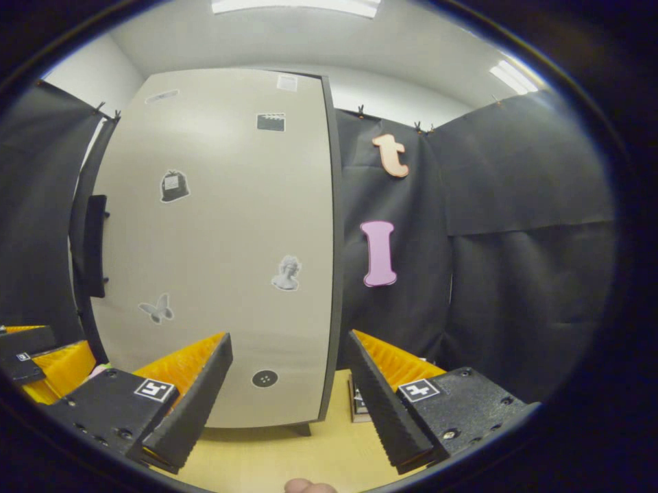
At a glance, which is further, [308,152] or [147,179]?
[308,152]

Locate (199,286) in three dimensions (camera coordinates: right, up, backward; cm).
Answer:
(-13.6, -4.9, -20.1)

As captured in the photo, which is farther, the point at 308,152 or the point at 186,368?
the point at 308,152

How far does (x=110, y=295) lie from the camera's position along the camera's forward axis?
0.488 ft

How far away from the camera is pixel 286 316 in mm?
244

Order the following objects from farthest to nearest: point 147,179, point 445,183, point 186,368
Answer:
point 445,183 → point 147,179 → point 186,368

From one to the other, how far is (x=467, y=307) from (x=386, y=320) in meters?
0.44

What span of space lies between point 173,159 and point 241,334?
248 millimetres

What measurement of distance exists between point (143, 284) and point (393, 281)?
826 mm

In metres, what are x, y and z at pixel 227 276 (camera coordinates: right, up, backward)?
(-0.108, -0.037, -0.216)

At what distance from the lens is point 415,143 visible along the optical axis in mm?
961

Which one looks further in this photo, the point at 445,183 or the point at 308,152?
the point at 445,183

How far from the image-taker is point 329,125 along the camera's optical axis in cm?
27.9

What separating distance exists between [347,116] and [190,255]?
0.97 meters

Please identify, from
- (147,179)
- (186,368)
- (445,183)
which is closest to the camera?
(186,368)

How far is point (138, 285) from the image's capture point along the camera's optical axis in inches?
6.63

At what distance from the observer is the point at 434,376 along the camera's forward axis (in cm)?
8.1

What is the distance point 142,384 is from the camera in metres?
0.05

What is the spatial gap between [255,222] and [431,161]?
1.09m

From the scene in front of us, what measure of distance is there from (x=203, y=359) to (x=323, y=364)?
0.22 m

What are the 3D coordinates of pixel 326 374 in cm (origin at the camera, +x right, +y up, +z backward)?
(0.6, -20.8, -26.9)

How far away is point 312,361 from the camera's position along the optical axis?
0.26m

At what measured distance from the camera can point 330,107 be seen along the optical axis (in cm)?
28.4
